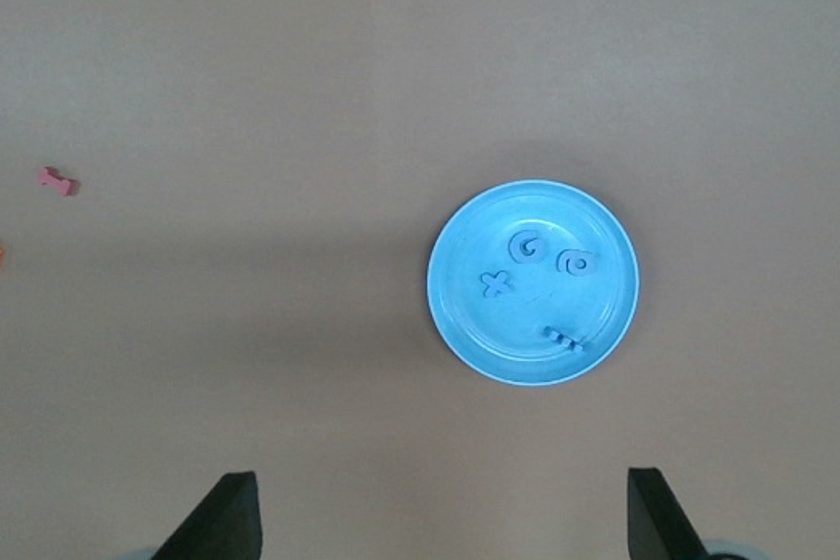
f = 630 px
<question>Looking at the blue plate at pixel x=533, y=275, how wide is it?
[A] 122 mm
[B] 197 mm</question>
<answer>[B] 197 mm</answer>
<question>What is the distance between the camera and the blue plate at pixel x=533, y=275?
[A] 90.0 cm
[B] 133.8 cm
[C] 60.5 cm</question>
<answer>[C] 60.5 cm</answer>
